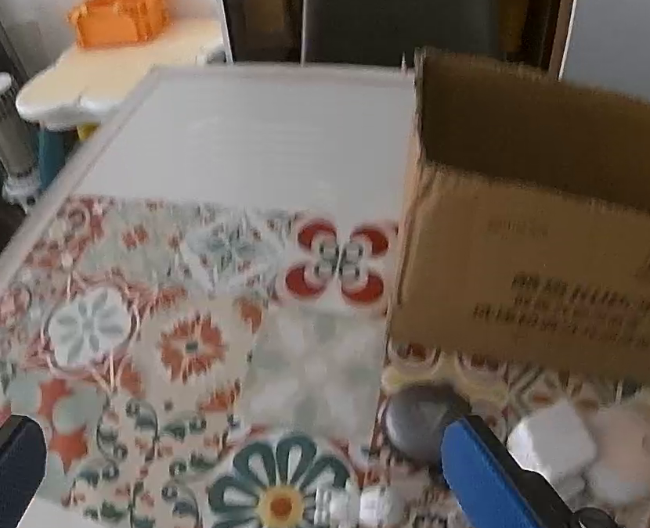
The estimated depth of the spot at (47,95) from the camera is 45.4 in.
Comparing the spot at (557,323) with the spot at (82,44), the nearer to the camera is the spot at (557,323).
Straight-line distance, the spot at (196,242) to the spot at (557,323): 11.6 in.
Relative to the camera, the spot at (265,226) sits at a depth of 16.5 in.
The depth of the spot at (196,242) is 16.1 in.
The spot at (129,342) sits 13.3 in from the camera.
